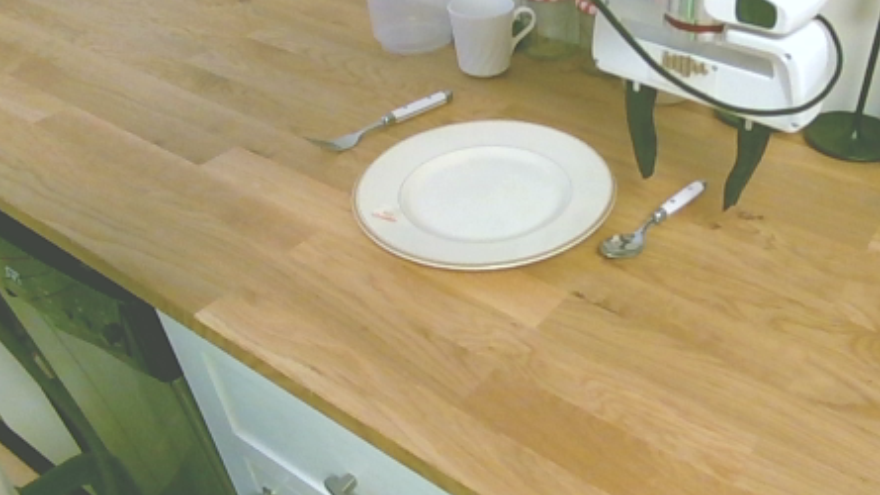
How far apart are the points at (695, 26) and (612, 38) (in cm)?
9.3
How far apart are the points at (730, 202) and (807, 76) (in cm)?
14.5
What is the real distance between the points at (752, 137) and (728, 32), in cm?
9.2
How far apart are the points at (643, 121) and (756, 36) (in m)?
0.15
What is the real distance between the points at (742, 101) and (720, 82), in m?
0.02
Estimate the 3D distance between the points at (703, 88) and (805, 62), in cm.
9.2
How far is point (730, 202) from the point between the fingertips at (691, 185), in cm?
4.8
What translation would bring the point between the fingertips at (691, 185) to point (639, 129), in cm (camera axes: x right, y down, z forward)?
-4.7, -4.8, -1.0
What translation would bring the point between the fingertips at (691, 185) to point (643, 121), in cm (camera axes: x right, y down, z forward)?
-4.4, -5.4, -1.8
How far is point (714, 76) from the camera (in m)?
0.60
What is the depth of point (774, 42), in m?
0.54
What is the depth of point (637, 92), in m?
0.67
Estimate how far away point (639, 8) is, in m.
0.61
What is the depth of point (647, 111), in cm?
67.4
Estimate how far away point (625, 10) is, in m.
0.62
